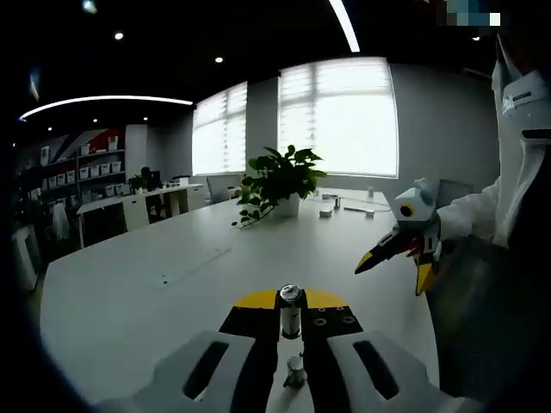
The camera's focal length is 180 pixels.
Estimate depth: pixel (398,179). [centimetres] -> 206 centimetres
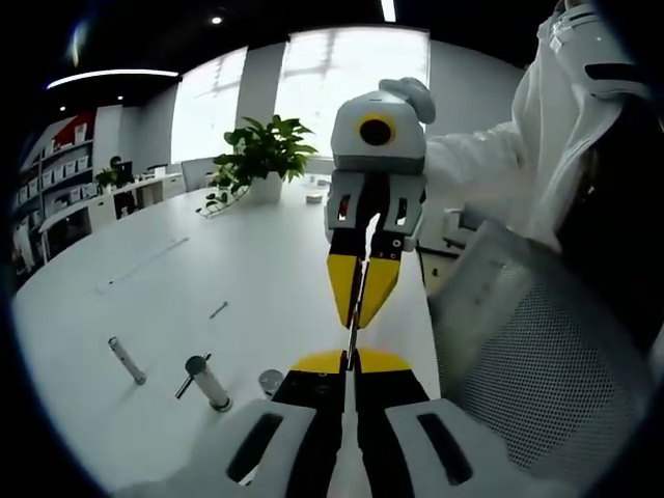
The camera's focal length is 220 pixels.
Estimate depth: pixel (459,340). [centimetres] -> 27 centimetres
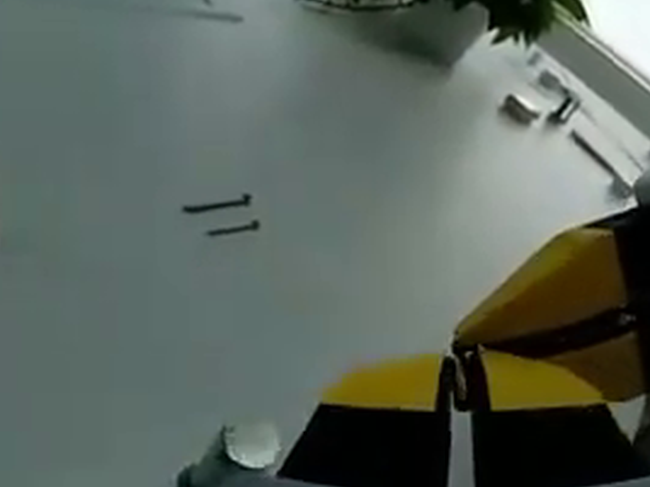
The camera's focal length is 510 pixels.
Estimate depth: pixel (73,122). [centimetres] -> 30 centimetres
